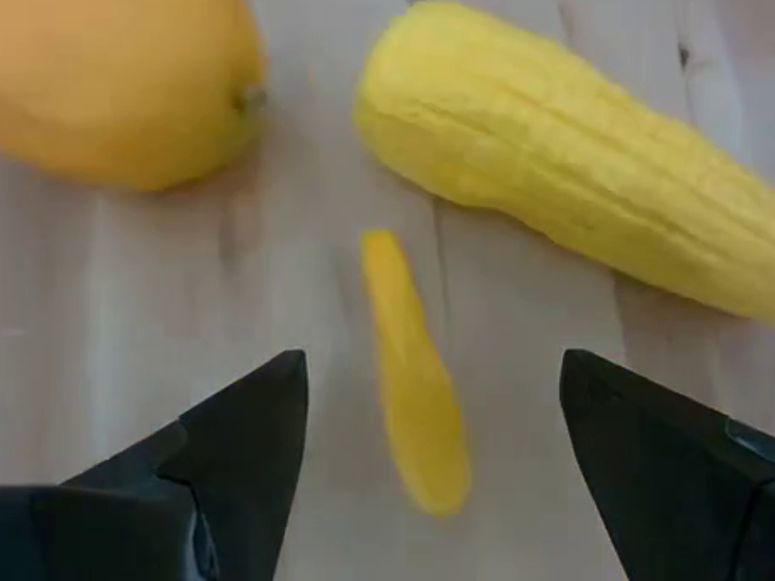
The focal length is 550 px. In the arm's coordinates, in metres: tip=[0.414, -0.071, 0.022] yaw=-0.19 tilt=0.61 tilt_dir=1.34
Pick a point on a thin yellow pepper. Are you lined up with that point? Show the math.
Thin yellow pepper: pixel (415, 374)
Spot straight below the gripper: (428, 383)
Error right in the picture ≈ -0.004 m
Error up in the picture ≈ 0.002 m
Picture right, in the arm's axes = (cos(yaw), sin(yaw)) = (cos(-0.19), sin(-0.19)) = (0.982, -0.189)
Picture up, in the arm's axes = (-sin(yaw), cos(yaw)) = (0.189, 0.982)
Move = error right · picture right + error up · picture up = -0.004 · (0.982, -0.189) + 0.002 · (0.189, 0.982) = (-0.004, 0.003) m
Goal = tip + move = (0.414, -0.071) + (-0.004, 0.003) = (0.410, -0.068) m
Distance to move = √((-0.004)² + 0.003²) = 0.005 m
Lined up (within 0.02 m)? 0.005 < 0.02, so yes
